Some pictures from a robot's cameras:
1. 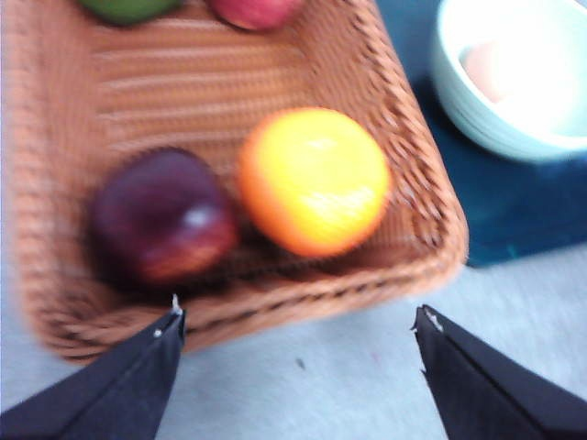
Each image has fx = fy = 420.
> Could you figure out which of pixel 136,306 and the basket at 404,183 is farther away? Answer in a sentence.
I'd go with the basket at 404,183.
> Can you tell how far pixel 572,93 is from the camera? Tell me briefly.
0.32 m or so.
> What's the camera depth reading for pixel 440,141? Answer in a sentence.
It's about 0.30 m away.
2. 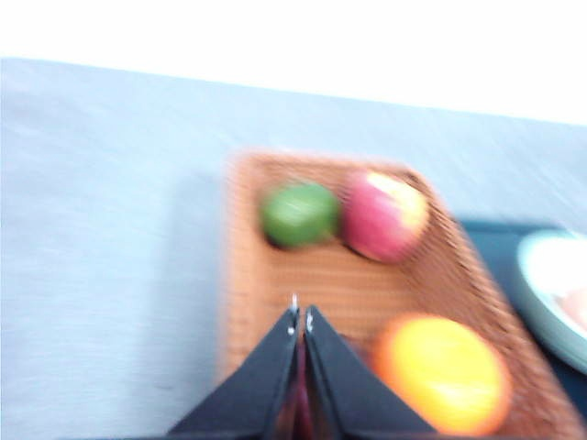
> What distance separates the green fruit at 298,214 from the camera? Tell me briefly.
Depth: 0.35 m.
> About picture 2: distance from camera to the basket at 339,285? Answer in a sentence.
Its depth is about 0.36 m.
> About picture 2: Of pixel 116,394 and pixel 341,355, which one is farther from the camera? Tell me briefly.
pixel 116,394
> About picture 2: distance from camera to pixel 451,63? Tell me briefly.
Estimated at 0.71 m.
